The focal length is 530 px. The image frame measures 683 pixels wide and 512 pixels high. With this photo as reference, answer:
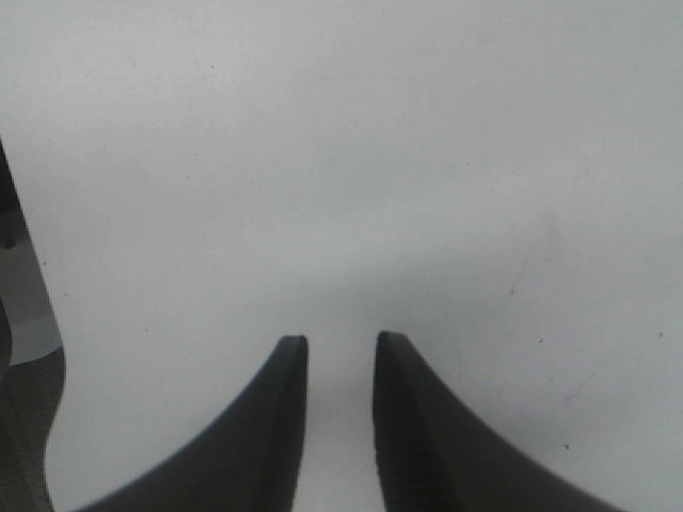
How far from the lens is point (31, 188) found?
23.2 centimetres

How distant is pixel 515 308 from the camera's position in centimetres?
25.4

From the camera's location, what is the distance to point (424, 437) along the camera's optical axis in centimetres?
7.7

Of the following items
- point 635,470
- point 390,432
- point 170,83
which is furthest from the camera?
point 635,470

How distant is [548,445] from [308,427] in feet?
0.383

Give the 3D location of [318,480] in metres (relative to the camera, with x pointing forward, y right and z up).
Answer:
(0.254, -0.011, -0.116)

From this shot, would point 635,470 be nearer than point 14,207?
No

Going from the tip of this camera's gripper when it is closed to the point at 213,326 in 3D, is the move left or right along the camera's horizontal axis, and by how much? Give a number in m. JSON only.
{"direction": "left", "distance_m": 0.058}

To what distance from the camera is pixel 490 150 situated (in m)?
0.245

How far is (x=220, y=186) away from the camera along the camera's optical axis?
0.237 metres

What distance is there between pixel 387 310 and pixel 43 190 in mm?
161

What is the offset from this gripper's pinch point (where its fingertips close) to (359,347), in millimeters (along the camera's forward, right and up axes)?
(129, 8, -21)

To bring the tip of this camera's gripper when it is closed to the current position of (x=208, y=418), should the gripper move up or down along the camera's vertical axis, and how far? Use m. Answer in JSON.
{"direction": "down", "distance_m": 0.053}

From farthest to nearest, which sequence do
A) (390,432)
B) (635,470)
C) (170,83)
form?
(635,470) → (170,83) → (390,432)

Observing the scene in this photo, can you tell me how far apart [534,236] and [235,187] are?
14.0 cm

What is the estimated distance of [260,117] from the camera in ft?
0.773

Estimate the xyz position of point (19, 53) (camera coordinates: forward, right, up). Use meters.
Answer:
(0.226, -0.135, 0.077)

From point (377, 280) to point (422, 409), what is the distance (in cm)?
16.2

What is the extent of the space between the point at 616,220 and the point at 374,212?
11.5cm

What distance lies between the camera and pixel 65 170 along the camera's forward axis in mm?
232

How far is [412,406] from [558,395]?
203 millimetres

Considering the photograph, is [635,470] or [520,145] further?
[635,470]

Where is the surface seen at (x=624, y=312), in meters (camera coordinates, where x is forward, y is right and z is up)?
(0.258, 0.136, -0.037)

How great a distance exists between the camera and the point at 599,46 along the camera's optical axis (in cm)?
24.4

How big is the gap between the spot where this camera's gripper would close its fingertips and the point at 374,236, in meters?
0.129

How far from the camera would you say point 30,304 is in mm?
246

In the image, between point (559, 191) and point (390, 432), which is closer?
point (390, 432)
